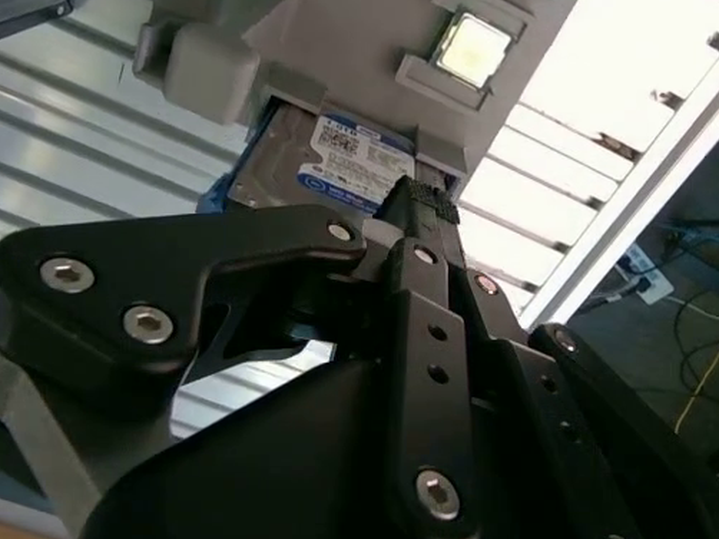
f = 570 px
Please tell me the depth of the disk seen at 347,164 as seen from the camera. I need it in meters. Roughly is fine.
0.29
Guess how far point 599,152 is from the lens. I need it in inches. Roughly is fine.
14
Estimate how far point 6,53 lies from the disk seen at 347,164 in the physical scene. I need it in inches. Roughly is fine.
9
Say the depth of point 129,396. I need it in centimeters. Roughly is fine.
7
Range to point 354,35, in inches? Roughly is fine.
13
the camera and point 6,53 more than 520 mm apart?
no
